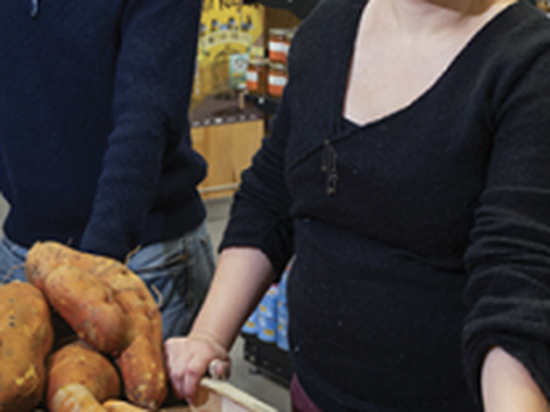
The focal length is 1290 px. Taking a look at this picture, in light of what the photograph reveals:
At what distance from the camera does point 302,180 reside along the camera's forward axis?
1752 mm

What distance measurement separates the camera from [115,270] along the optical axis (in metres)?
1.80

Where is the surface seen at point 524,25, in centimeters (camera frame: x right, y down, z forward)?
(29, -21, 157)

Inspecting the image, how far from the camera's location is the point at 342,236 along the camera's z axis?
1726 millimetres

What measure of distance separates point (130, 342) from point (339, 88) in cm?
44

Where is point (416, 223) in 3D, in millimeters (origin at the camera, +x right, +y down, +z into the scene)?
(170, 20, 1628)

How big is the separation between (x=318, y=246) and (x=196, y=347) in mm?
213

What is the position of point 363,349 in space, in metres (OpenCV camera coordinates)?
(0.11, 0.19, 1.72)

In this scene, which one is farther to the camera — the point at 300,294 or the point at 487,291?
the point at 300,294

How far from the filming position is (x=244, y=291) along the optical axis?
6.09 feet

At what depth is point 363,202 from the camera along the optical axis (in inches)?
65.7

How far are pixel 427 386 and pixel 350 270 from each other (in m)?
0.17

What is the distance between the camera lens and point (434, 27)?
1.63 m

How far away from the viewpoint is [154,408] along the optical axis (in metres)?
1.71

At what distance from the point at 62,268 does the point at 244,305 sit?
0.27m

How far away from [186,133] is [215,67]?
14.6 feet

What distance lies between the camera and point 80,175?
2.25 metres

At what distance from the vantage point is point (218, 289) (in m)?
1.86

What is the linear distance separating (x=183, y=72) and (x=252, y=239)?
372 mm
